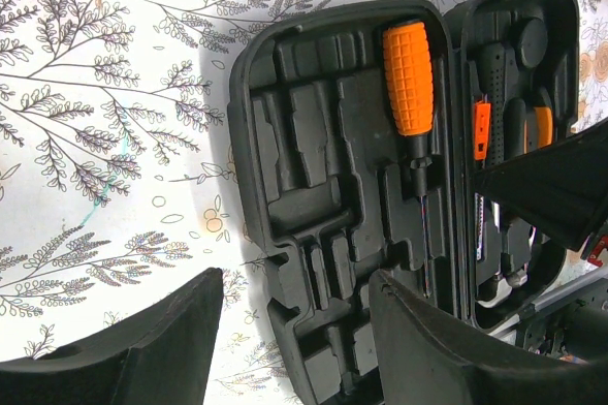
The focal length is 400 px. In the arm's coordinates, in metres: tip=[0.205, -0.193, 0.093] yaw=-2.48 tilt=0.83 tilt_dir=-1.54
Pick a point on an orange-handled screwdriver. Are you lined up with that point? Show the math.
Orange-handled screwdriver: at (408, 65)
Spot straight below the gripper: (211, 230)
Error right in the picture ~ 0.107 m
Error up in the picture ~ 0.088 m
Picture right, in the arm's axes = (cos(yaw), sin(yaw)) = (cos(-2.48), sin(-2.48)) = (-0.789, -0.614)
Picture up, in the arm's axes = (-sin(yaw), cos(yaw)) = (0.614, -0.789)
Move = error right * picture right + error up * picture up = 0.107 * (-0.789, -0.614) + 0.088 * (0.614, -0.789) = (-0.030, -0.135) m
Target = tip + move = (0.205, -0.193) + (-0.030, -0.135) = (0.175, -0.328) m
Length of the move = sqrt((-0.030)**2 + (-0.135)**2) = 0.138 m
Lined up (within 0.02 m)? 0.138 >= 0.02, so no
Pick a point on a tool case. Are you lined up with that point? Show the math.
Tool case: at (332, 211)
Spot straight below the gripper: (211, 230)
Error right in the picture ~ 0.072 m
Error up in the picture ~ 0.005 m
Picture right, in the arm's axes = (cos(yaw), sin(yaw)) = (cos(-2.48), sin(-2.48)) = (-0.789, -0.614)
Picture up, in the arm's axes = (-sin(yaw), cos(yaw)) = (0.614, -0.789)
Move = error right * picture right + error up * picture up = 0.072 * (-0.789, -0.614) + 0.005 * (0.614, -0.789) = (-0.054, -0.048) m
Target = tip + move = (0.205, -0.193) + (-0.054, -0.048) = (0.151, -0.241) m
Length of the move = sqrt((-0.054)**2 + (-0.048)**2) = 0.072 m
Lined up (within 0.02 m)? 0.072 >= 0.02, so no
